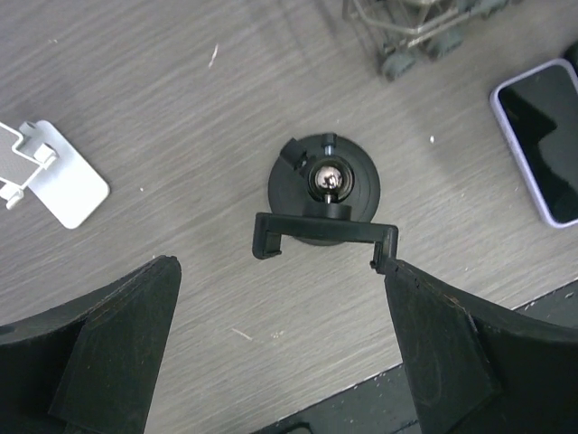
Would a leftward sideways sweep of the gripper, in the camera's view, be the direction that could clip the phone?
no
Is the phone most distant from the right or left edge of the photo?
left
